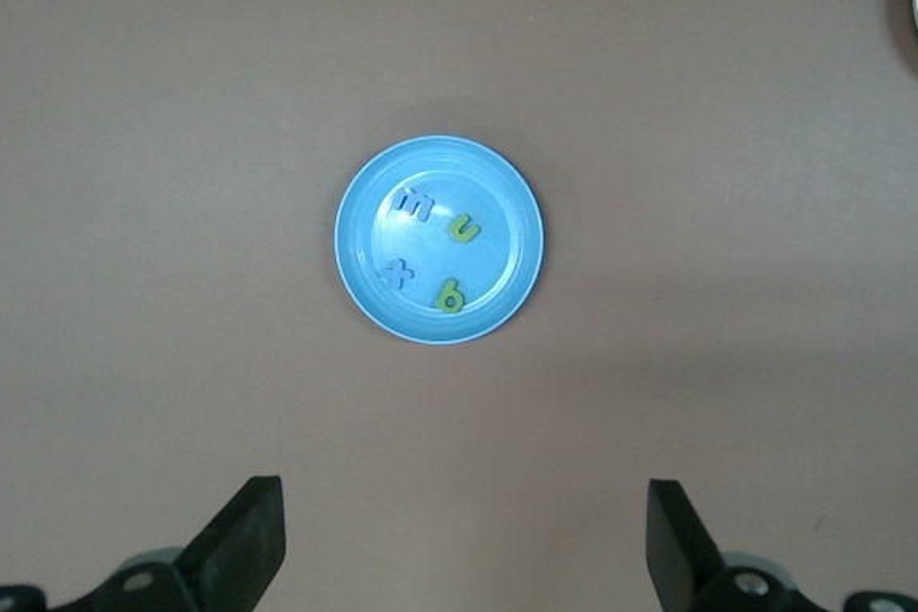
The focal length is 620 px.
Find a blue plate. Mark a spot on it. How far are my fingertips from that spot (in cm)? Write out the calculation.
Where the fingertips would meet: pixel (465, 514), depth ≈ 16.4 cm
Blue plate: pixel (440, 238), depth ≈ 61.1 cm
Ahead = object depth − fingertip depth = 61.1 − 16.4 = 44.7 cm
Right of the fingertips ≈ -5.2 cm
Down from the fingertips ≈ -10.4 cm
Straight-line distance = √(ahead² + right² + down²) = √(44.7² + (-5.2)² + (-10.4)²) = 46.2 cm
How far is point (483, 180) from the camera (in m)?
0.605
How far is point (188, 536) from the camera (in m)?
0.639
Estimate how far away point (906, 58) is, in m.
0.612
